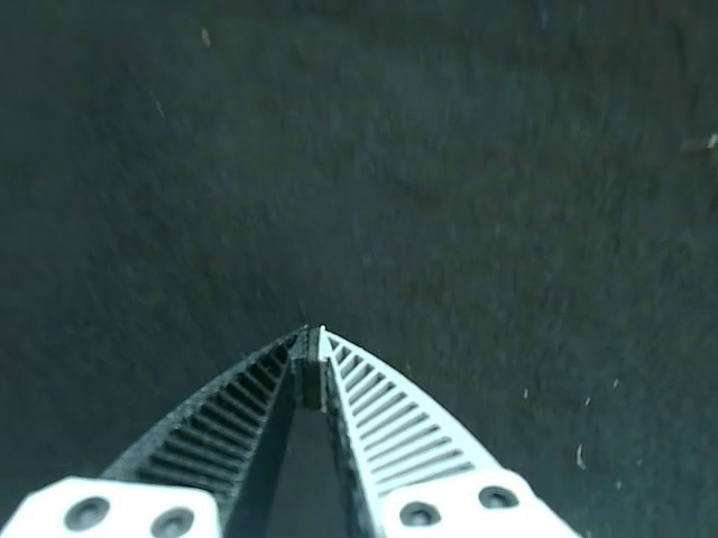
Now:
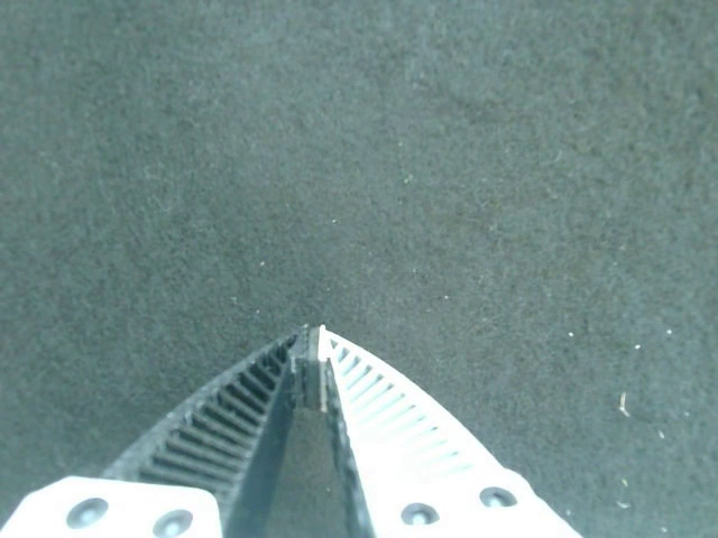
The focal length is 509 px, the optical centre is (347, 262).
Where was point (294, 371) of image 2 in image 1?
moved
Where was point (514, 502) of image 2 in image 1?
on the gripper
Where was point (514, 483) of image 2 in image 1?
on the gripper
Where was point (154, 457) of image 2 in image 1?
on the gripper
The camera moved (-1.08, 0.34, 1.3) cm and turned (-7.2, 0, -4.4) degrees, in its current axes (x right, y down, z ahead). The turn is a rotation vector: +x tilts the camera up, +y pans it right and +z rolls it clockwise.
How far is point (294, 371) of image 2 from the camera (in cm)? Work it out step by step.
In image 1: it moved, so can't triangulate
Estimated depth ≈ 12.1 cm
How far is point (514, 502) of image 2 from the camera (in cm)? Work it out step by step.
In image 1: it moves with the camera, so can't triangulate
Estimated depth ≈ 7.6 cm
